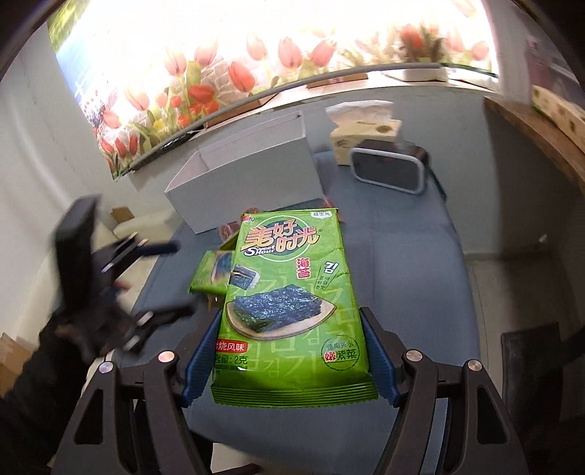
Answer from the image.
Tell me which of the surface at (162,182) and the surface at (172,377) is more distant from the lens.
The surface at (162,182) is the farther one.
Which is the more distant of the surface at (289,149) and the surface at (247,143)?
The more distant is the surface at (247,143).
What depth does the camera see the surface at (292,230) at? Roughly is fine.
Close to 15 centimetres.
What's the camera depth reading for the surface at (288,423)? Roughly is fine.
Approximately 18 centimetres.
